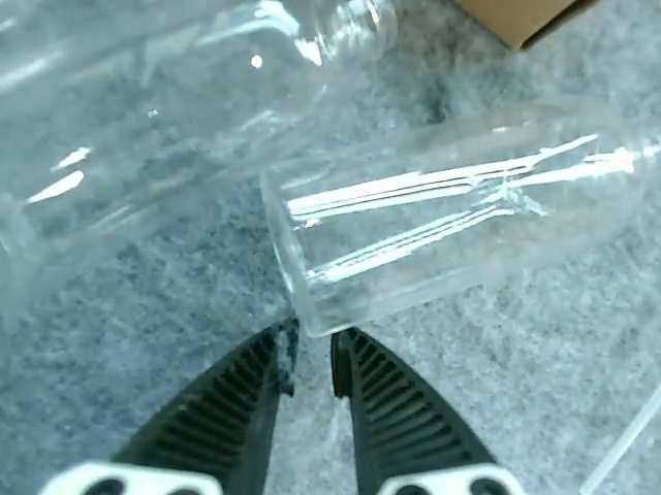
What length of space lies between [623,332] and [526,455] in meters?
0.050

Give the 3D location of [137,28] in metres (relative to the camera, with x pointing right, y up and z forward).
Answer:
(-0.056, 0.060, 0.127)

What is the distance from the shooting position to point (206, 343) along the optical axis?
0.125 meters

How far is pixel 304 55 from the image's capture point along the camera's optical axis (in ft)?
0.444

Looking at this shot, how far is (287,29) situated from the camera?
0.135 meters

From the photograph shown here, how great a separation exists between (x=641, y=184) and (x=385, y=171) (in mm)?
88

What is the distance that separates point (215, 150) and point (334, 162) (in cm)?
3.3

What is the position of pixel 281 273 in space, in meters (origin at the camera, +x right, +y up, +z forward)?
(-0.017, -0.007, 0.130)

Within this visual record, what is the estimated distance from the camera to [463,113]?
0.143m

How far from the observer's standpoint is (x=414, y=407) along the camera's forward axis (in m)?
0.093

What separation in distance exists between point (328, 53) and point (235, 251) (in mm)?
64

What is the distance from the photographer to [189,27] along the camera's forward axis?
12.9 cm

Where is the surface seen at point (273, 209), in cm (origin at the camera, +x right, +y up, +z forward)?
(-2.0, 1.1, 13.0)

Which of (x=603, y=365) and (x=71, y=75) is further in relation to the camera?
(x=603, y=365)

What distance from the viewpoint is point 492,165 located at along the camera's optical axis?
14.0 cm

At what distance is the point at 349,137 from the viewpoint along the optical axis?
0.136 metres

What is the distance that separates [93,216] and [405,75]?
0.316 ft

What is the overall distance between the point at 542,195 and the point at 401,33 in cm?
6.5

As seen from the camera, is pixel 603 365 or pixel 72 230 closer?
pixel 72 230

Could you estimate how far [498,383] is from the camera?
0.465 ft
